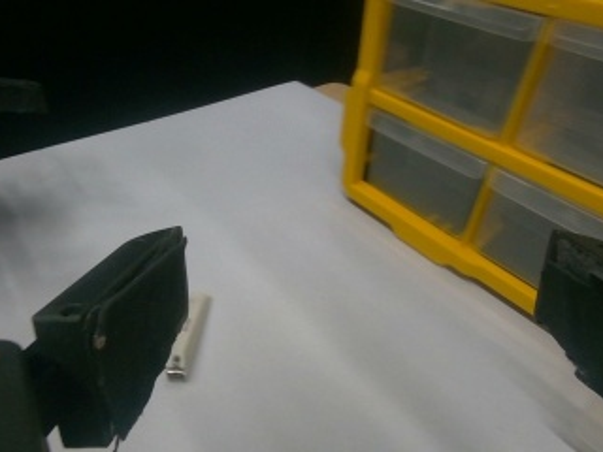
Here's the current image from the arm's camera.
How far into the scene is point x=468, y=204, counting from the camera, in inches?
Roughly 12.5 inches from the viewpoint.

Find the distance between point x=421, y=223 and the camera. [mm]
Looks like 359 millimeters.

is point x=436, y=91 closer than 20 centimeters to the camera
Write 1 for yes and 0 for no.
0

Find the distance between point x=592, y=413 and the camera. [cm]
Around 25.7 centimeters.

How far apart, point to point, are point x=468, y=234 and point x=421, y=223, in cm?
I get 4.4 centimeters.

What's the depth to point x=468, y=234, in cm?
Approximately 32.7 centimeters.

